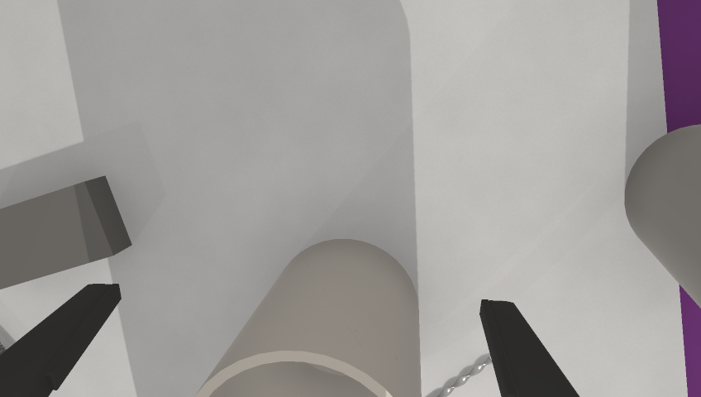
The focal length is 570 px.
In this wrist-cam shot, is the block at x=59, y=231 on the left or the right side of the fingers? Left
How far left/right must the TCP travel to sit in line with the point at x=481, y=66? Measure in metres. Right: 0.062 metres
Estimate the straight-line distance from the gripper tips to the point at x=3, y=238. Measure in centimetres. Approximately 18.5 centimetres
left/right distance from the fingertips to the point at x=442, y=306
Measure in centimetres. Right: 5.0 centimetres
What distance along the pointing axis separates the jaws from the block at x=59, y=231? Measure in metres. Approximately 0.102 metres
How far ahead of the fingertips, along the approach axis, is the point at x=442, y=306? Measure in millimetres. Approximately 101 millimetres
